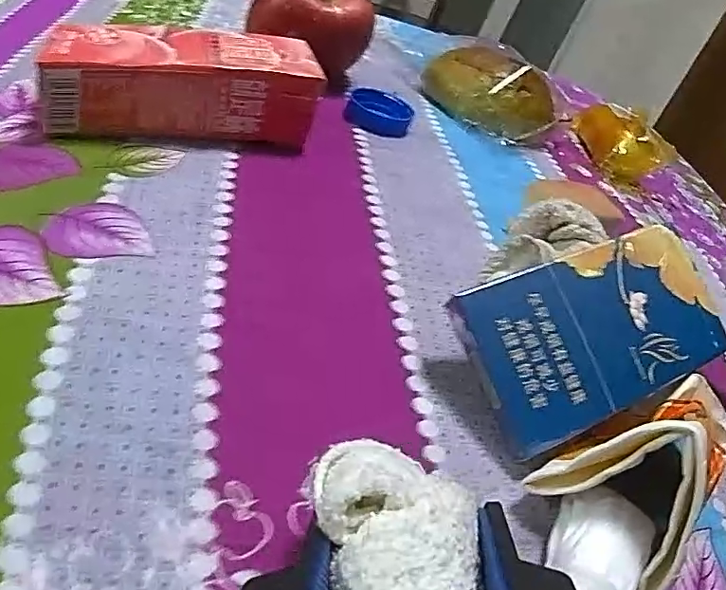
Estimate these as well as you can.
Q: closest to cam between pixel (x=587, y=5) and pixel (x=311, y=397)?
A: Pretty sure it's pixel (x=311, y=397).
Q: From pixel (x=221, y=588), how far is pixel (x=311, y=397), in cm?
A: My estimate is 6.5 cm.
Q: Depth reading at pixel (x=130, y=22), in cm?
A: Around 36.6 cm.
Q: What's the distance from my viewpoint to pixel (x=221, y=588), in cm?
A: Maybe 11.8 cm.
Q: Please report the distance between the lens and pixel (x=209, y=4). Answer in cm.
A: Roughly 44.2 cm from the viewpoint.
Q: What's the depth of pixel (x=3, y=175) in this frame, in cm?
A: Maybe 20.4 cm.
